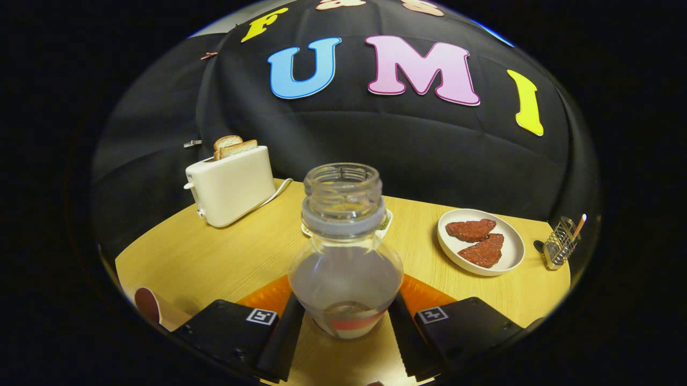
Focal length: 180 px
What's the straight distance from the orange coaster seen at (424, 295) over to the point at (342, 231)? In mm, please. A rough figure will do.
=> I get 78 millimeters.
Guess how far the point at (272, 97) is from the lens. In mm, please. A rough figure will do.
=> Depth: 518 millimeters.
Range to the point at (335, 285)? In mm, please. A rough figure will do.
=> I'd say 79 millimeters.
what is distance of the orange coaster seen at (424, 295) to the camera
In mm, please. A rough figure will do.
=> Looks like 91 millimeters.
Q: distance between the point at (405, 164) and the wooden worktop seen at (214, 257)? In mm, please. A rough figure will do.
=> Best guess: 552 millimeters.
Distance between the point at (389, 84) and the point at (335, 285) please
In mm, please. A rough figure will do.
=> Best guess: 552 millimeters.
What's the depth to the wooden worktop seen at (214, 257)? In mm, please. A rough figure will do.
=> 248 millimeters or so.
